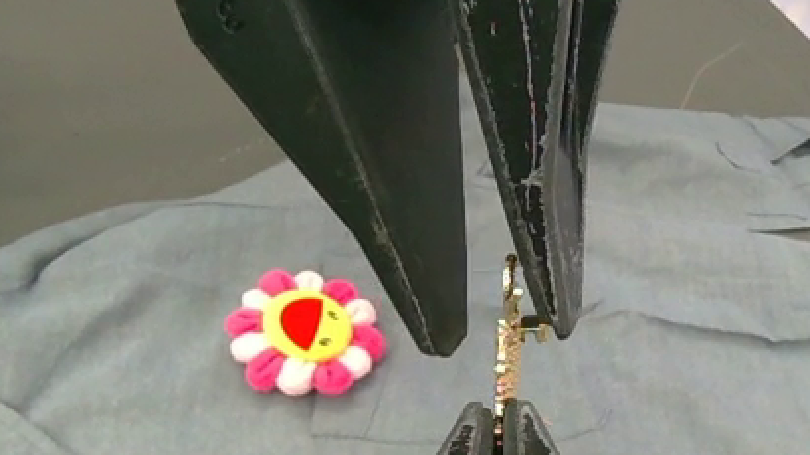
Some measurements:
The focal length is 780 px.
<question>Looking at the picture, what's the actual width of the pink flower brooch located at (303, 333), in millimeters?</question>
<answer>69</answer>
<question>Depth reading at the garment located at (783, 404), in millimeters?</question>
<answer>412</answer>
<question>Depth reading at the pink flower brooch located at (303, 333), in millimeters?</question>
<answer>349</answer>
